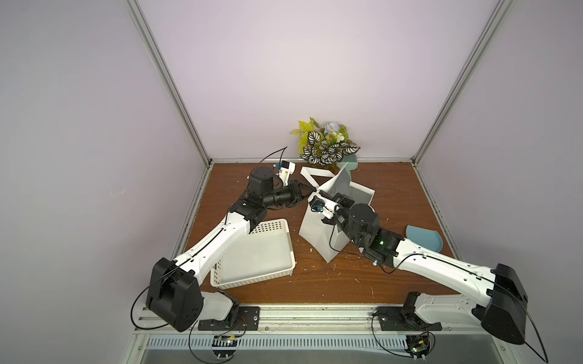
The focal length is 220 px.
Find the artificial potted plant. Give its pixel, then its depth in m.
(327, 145), 0.947 m
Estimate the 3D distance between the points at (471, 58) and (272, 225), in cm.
100.8
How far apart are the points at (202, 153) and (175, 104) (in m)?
0.30
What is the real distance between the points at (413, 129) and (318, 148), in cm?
53.1
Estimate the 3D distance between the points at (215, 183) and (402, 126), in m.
0.99
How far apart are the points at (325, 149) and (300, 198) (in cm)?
35.1
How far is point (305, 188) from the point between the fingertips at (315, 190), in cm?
3.7
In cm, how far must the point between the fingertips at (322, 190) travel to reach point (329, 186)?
6.2
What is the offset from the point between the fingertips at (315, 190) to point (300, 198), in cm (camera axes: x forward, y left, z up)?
-5.5, 5.0, -2.3
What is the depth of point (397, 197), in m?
1.08
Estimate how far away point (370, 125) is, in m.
1.08
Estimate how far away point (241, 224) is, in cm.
54.1
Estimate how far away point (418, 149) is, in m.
1.20
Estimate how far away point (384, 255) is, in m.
0.53
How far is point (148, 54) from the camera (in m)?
0.81
